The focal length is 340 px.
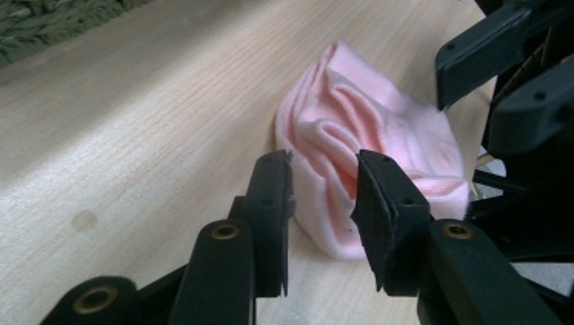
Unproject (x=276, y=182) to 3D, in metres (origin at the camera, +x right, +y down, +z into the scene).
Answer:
(-0.003, 0.005, 0.086)

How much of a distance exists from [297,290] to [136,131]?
0.276 feet

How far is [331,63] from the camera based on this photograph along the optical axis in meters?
0.16

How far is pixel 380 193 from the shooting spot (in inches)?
3.19

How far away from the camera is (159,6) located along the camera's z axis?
13.4 cm

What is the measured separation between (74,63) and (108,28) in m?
0.02

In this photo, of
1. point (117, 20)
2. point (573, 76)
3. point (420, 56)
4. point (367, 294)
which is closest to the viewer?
point (573, 76)

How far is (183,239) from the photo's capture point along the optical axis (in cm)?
11.3

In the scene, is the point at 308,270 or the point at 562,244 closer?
the point at 308,270

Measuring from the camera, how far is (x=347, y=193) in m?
0.12

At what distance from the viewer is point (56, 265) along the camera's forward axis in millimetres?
92

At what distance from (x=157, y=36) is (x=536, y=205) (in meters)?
0.39

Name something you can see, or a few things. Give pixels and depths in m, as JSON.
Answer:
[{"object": "sock", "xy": [365, 127], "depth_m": 0.137}]

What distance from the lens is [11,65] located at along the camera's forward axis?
10.0 cm

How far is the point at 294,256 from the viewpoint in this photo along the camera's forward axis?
5.31 inches

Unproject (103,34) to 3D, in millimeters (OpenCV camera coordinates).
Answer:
(-65, -45, 118)

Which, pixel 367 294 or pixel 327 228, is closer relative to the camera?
pixel 327 228
